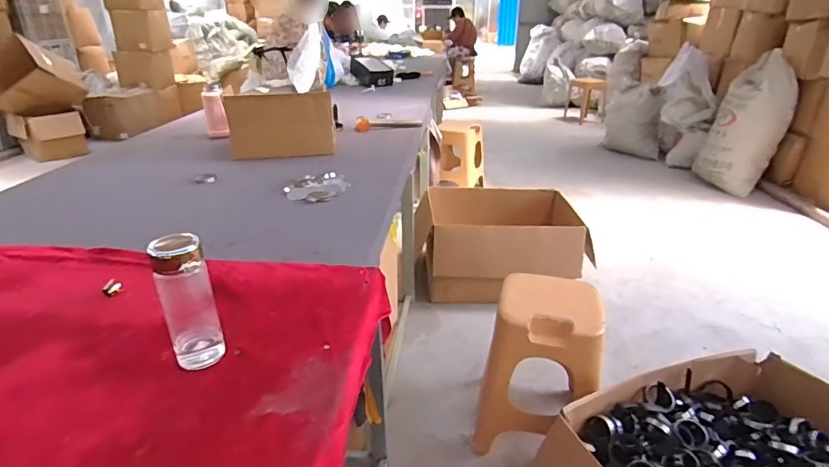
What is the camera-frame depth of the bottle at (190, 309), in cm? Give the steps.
Edges: (170, 234), (204, 368)
Physical size across the view ≈ 20.3 cm
Apparent size = √((204 − 170)² + (368 − 234)²) = 138 px
Focal length ≈ 490 px
Distance = focal length × physical size ÷ apparent size = 490 × 20.3 ÷ 138 = 72.1 cm
